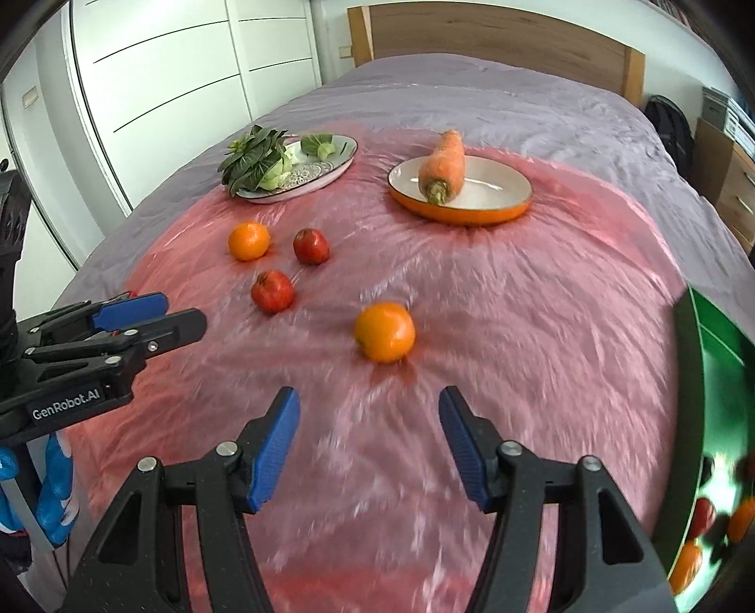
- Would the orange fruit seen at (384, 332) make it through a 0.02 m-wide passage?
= no
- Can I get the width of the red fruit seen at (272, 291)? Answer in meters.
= 0.031
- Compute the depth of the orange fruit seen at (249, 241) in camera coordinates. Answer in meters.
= 0.251
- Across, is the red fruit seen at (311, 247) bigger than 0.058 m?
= no
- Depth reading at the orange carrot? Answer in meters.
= 0.257
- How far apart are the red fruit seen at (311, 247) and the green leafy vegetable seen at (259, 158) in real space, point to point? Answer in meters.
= 0.189
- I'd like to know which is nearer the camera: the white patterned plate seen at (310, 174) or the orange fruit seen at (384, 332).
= orange fruit
